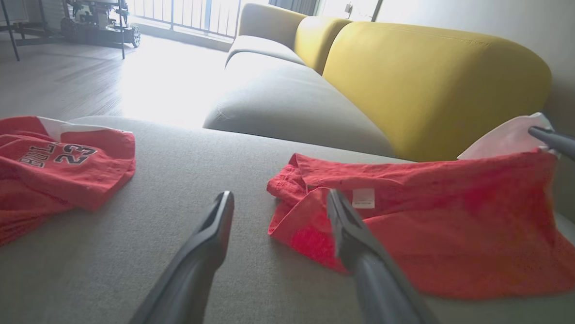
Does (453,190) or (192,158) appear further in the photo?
(192,158)

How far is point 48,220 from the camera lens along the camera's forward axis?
20.0 cm

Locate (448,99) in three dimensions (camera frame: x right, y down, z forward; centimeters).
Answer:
(42.7, -16.6, 63.4)

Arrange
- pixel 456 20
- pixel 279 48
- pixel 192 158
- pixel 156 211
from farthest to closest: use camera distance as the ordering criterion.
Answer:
pixel 279 48 > pixel 456 20 > pixel 192 158 > pixel 156 211

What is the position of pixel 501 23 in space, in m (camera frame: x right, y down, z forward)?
(0.737, -0.479, 0.799)

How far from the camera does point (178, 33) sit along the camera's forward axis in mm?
3014

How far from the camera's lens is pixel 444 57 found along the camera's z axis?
0.655m

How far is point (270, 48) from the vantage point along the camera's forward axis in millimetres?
1742

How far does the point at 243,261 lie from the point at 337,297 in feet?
0.294

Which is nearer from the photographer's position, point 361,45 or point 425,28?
point 425,28

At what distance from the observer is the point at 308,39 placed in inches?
74.37

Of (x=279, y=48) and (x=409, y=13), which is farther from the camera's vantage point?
(x=279, y=48)

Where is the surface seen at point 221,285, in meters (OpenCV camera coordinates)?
(-0.055, 0.103, 0.194)

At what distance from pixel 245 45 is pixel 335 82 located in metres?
0.818

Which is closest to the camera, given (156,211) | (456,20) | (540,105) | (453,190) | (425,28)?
(156,211)

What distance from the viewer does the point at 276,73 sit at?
1.053 meters

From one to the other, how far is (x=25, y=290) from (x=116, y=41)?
8.855 feet

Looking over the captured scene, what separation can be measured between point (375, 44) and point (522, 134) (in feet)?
2.710

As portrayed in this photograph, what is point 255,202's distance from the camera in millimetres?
282

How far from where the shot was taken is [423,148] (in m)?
0.701

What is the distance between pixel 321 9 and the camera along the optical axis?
267.6 centimetres

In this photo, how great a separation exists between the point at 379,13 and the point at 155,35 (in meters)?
2.828

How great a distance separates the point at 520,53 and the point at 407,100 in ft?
0.913
